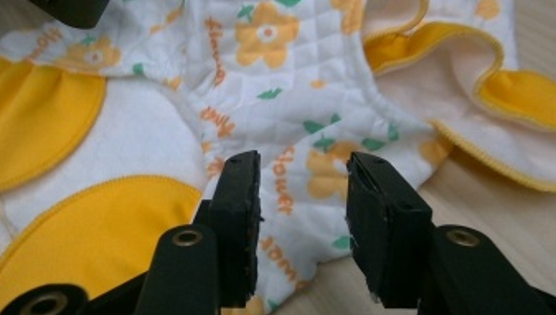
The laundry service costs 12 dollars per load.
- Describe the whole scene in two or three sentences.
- A white quilted fabric item with a flower print and yellow parts is spread out on a pale, wood-like surface. Two black gripper fingers reach in from the bottom of the view, just above the fabric.
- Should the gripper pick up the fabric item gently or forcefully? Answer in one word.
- Gently
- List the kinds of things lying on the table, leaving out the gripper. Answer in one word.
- Cloth
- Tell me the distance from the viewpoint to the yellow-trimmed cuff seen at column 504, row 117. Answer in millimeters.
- 144 millimetres
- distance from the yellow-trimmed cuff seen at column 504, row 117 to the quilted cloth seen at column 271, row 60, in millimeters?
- 98 millimetres
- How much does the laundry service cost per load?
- It costs 12 dollars per load.
